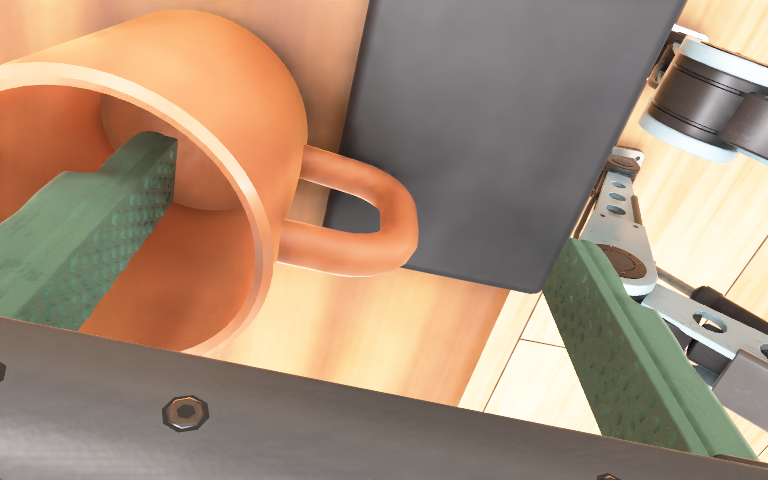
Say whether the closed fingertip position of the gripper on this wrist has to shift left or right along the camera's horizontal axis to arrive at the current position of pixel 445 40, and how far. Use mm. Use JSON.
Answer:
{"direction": "right", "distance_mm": 21}

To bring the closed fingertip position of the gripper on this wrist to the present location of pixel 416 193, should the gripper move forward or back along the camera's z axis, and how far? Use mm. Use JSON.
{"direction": "forward", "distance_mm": 33}

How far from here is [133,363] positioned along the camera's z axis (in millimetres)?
60

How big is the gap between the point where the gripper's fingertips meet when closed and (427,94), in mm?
45

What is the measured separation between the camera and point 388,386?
0.825 feet

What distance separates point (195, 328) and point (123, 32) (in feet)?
0.242

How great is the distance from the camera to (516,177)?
0.597ft

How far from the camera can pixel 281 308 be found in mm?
227

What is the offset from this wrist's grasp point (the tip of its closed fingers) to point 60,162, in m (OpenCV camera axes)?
(-0.092, -0.017, 0.004)

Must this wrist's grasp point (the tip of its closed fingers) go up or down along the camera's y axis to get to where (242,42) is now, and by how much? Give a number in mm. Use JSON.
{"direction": "up", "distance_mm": 51}

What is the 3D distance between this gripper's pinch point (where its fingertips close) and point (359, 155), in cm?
3.4

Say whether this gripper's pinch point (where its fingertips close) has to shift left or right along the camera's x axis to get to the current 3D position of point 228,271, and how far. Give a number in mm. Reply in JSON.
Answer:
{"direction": "left", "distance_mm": 43}

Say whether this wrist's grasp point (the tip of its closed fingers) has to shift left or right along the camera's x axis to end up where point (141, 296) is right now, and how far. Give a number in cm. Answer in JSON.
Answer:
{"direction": "left", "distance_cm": 6.7}

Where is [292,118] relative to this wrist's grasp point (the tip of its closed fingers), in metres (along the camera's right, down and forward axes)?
(-0.024, -0.030, 0.003)

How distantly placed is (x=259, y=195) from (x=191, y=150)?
8.6cm

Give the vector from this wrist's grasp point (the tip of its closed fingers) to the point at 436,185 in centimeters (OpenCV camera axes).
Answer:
(2.1, -1.3, 3.1)

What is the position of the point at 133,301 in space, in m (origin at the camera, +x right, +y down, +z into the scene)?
(-0.070, 0.017, 0.150)

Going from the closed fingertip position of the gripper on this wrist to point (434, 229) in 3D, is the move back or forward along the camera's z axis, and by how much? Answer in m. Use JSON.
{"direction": "forward", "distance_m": 0.040}

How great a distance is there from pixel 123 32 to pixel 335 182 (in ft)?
0.231

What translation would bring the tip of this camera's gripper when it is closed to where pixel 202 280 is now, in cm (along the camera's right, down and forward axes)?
(-5.1, 1.8, 0.6)
